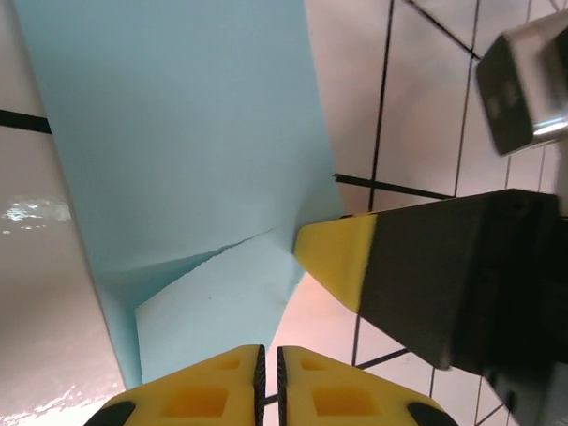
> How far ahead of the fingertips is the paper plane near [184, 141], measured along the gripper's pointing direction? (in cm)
5.4 centimetres forward.
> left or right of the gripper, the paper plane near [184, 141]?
My answer: left.
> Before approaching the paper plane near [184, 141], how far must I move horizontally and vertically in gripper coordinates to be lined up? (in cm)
It's 2.9 centimetres left and 4.3 centimetres up.
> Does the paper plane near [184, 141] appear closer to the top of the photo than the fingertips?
Yes.
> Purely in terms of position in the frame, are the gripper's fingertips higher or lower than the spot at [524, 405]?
The gripper's fingertips are higher in the frame.
